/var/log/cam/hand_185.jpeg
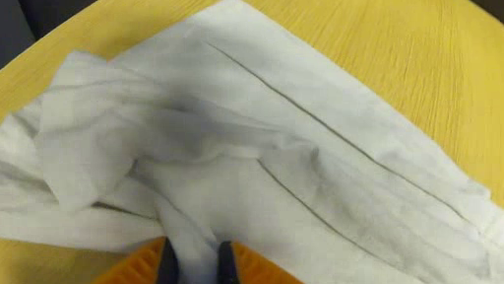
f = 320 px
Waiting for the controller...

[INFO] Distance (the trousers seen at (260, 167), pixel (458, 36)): 12.6 in
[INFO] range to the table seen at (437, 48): 10.7 in
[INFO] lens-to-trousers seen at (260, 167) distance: 6.4 in
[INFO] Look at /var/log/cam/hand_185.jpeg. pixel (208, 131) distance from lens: 6.4 in
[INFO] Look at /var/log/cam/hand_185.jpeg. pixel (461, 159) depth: 8.1 in
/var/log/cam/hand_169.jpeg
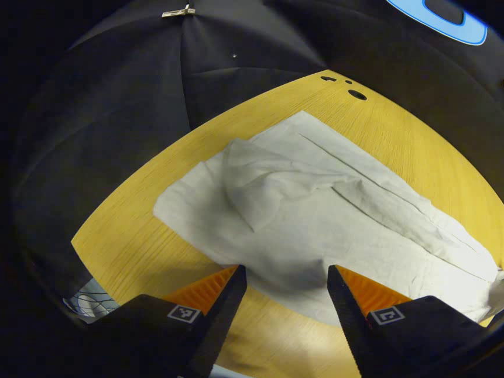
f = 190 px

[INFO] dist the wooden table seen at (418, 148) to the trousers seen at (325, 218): 12.0 in
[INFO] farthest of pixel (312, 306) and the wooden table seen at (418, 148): The wooden table seen at (418, 148)
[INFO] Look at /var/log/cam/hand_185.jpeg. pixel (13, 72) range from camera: 6.8 in
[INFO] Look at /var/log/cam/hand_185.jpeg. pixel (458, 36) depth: 11.8 in
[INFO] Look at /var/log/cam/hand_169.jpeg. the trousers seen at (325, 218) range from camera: 6.6 in
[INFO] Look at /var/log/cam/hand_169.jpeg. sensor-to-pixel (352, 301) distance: 2.9 in
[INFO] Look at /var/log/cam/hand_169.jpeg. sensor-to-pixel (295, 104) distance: 11.4 in
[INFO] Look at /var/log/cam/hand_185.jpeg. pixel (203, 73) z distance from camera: 7.7 in
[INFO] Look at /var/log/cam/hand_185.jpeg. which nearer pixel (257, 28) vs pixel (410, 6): Pixel (257, 28)
